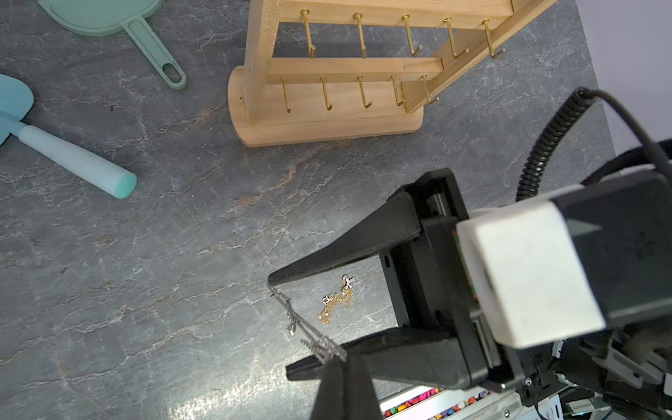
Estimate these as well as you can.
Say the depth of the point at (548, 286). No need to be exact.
I'd say 0.07 m.
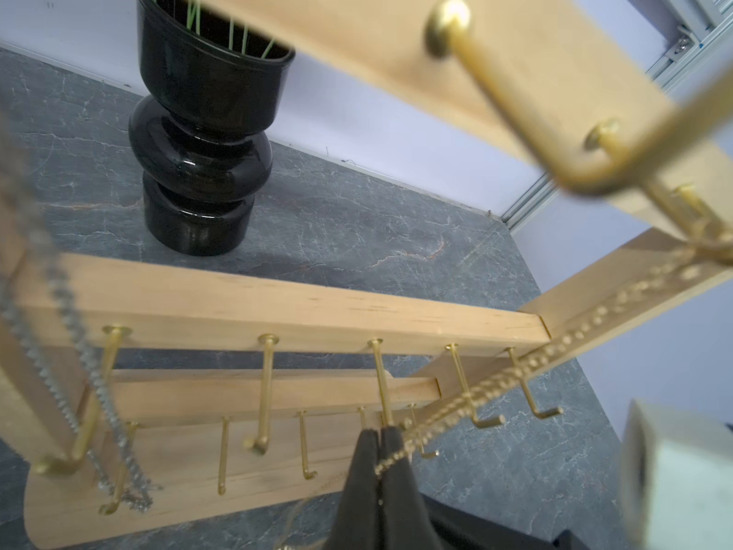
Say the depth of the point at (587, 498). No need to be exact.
I'd say 0.36 m.
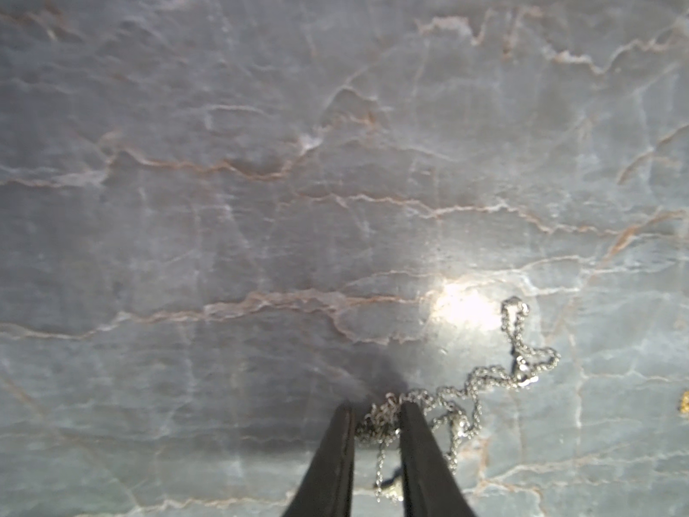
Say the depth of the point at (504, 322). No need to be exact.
I'd say 0.09 m.
